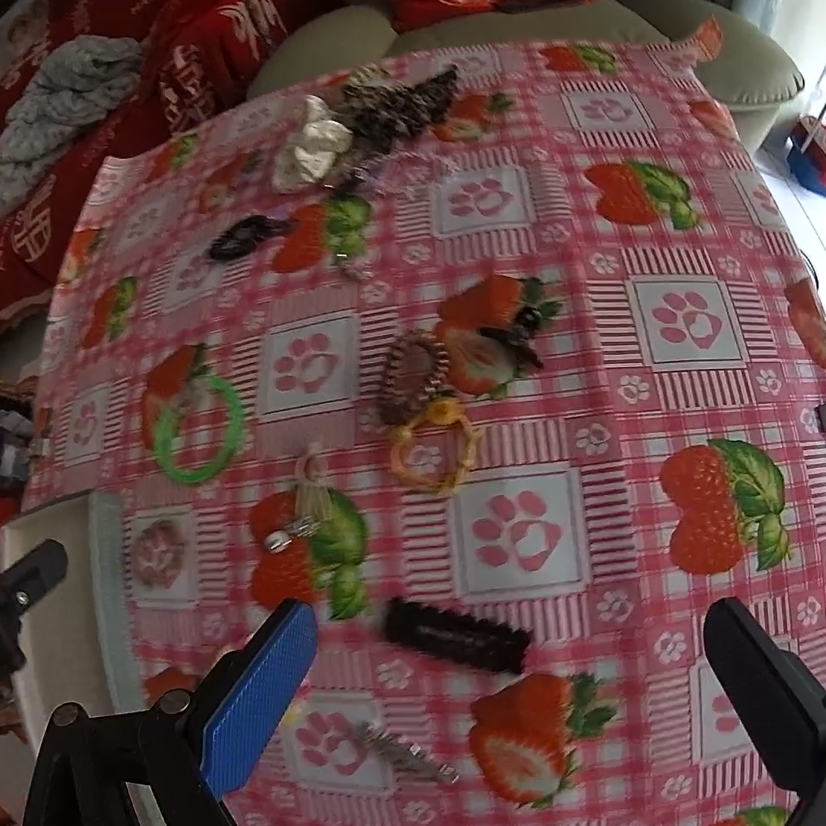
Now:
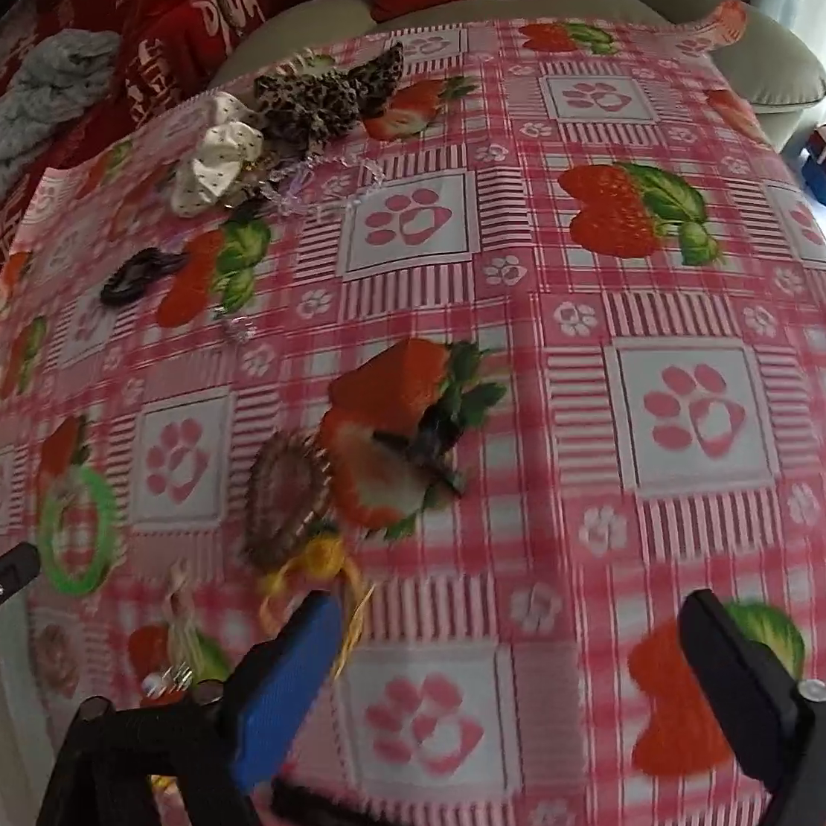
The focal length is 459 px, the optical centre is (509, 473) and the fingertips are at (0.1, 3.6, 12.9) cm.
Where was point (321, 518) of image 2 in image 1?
[440, 388]
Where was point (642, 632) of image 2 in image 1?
[666, 458]
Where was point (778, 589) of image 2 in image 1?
[757, 436]
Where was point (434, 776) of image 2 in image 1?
[525, 573]
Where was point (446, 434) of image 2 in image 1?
[530, 328]
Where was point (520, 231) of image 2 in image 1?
[562, 208]
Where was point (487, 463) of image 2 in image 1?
[555, 349]
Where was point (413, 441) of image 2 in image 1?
[511, 331]
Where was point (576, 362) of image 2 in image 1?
[607, 289]
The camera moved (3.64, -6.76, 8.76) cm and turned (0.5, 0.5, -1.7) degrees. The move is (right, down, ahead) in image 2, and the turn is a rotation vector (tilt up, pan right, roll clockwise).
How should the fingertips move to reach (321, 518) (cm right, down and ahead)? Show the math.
Match in image 1: (440, 388)
Lens distortion: small
With the camera's turn undone = (440, 388) rotated by (-0.5, -0.5, 1.7) degrees = (439, 390)
Parallax in y = 390 - 518 = -128 px
Pixels from centre = 390 - 473 = -83 px
Depth = (focal length * move down - pixels from centre * move ahead) / parallax = (459 * (-6.76) - (-83) * 8.76) / (-128) = (-3102.84 - (-727.08)) / (-128) = -2375.76 / (-128) = 18.6 cm
Right of the camera ≈ -8.1 cm
Down from the camera ≈ 1.9 cm
From the fingertips = (right, down, depth) - fingertips = (-8.1, 1.9, 18.6) - (0.1, 3.6, 12.9) = (-8.2, -1.7, 5.7) cm
Between the fingers? no
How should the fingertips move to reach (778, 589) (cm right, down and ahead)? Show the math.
Match in image 1: (757, 436)
Lens distortion: too large to triangulate
Estimated depth ≈ 17.1 cm
Right of the camera ≈ 11.8 cm
Down from the camera ≈ 5.1 cm
From the fingertips = (right, down, depth) - fingertips = (11.8, 5.1, 17.1) - (0.1, 3.6, 12.9) = (11.7, 1.5, 4.2) cm
Between the fingers? no
